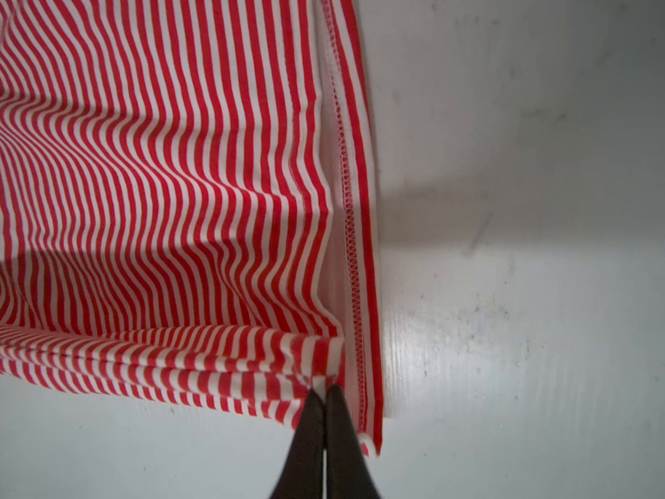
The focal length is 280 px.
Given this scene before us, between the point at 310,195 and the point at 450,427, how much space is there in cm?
14.0

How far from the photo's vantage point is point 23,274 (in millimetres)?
205

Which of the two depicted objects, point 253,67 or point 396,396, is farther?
point 396,396

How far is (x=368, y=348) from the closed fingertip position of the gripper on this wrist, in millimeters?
65

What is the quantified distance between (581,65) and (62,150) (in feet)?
0.899

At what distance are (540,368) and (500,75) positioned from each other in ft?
0.417

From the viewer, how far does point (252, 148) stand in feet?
0.466

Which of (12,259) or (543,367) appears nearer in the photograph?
(543,367)

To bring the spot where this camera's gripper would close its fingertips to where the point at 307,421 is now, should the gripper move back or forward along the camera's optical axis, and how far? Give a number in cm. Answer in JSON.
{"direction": "back", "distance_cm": 2.0}

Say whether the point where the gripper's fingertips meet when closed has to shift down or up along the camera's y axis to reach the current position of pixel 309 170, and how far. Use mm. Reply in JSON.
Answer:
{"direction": "up", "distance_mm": 85}

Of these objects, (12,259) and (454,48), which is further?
(12,259)

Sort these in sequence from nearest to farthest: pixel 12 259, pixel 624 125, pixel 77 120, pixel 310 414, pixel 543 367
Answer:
pixel 310 414
pixel 624 125
pixel 543 367
pixel 77 120
pixel 12 259

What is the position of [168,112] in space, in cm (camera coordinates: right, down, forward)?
(-9.2, -7.2, 15.0)

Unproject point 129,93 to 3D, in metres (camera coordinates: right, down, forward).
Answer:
(-0.116, -0.083, 0.153)

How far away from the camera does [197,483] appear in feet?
0.725

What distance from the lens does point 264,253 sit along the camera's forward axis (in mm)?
152

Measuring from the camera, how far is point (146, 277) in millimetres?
176

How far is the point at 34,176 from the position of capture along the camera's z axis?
182 mm

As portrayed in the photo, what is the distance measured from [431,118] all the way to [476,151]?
0.94 inches

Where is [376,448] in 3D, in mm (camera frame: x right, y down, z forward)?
(26, 110, 168)

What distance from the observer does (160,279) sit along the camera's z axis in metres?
0.174

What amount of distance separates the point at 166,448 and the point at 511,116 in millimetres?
307

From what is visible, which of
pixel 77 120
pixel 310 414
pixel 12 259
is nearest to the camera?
pixel 310 414

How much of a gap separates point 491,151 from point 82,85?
0.228 meters

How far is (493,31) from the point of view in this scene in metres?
0.114

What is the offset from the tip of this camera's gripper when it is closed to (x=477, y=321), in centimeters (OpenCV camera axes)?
(7.6, -1.5, 4.6)

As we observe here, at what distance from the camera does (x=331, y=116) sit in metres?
0.134
